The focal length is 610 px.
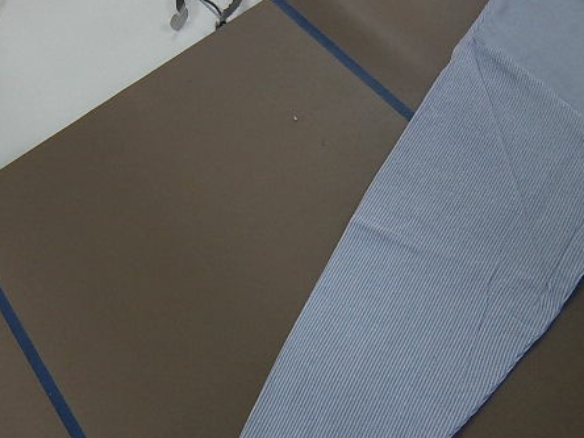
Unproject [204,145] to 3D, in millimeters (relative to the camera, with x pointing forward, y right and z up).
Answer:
(597, -85, 71)

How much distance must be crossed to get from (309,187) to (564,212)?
8.61 inches

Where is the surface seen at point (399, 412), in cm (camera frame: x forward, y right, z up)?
(45.7, 8.1, -14.7)

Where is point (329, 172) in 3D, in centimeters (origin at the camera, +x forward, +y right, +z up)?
(56.7, 3.4, 4.2)

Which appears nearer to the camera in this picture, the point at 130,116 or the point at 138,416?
the point at 138,416

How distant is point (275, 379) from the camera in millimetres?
479

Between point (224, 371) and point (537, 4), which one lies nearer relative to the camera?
point (224, 371)

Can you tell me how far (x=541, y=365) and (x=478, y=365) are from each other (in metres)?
0.047

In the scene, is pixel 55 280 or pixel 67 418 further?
pixel 55 280

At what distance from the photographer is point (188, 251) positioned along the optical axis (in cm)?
54.3

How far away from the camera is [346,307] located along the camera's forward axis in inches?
19.78

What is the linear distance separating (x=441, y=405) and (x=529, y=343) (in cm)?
8.5

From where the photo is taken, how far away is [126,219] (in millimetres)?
566

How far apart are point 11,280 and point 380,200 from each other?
1.120 feet

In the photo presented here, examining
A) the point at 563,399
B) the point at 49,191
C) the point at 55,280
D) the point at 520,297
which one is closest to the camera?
the point at 563,399

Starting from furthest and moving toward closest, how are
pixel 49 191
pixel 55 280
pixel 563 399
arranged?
pixel 49 191, pixel 55 280, pixel 563 399

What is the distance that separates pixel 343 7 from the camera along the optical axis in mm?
662

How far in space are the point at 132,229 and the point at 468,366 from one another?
1.034 feet

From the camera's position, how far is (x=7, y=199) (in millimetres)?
590

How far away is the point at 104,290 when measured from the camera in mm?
533

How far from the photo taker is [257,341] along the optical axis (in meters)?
0.497

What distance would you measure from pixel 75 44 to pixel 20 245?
1.218 feet

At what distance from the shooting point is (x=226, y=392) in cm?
47.9
